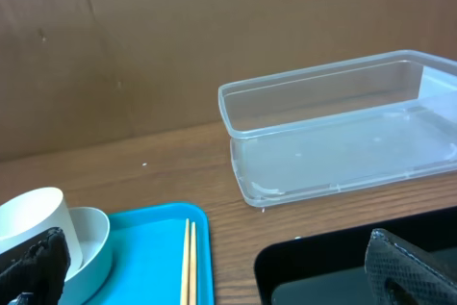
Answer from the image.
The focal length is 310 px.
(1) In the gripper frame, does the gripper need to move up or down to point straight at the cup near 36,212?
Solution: Down
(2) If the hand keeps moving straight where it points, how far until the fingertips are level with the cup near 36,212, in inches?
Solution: ~6.9 in
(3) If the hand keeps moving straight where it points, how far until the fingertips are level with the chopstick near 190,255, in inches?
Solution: ~6.8 in
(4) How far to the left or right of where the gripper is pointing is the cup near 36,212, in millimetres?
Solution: Left: 180 mm
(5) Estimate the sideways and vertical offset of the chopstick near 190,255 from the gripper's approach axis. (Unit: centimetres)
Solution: Left: 2.8 cm and down: 18.5 cm
